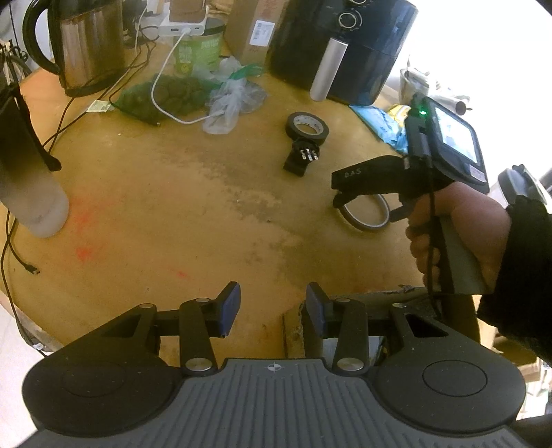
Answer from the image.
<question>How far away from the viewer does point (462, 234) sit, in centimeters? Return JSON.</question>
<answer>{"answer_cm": 17.9}</answer>
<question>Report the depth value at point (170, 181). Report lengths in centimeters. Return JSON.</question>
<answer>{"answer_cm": 31.1}</answer>
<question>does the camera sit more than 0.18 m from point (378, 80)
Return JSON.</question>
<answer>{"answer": true}</answer>
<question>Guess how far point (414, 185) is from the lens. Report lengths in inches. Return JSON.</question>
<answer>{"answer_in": 8.9}</answer>
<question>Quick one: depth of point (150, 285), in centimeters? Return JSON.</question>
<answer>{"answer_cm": 24.6}</answer>
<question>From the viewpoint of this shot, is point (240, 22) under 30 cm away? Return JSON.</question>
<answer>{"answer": false}</answer>
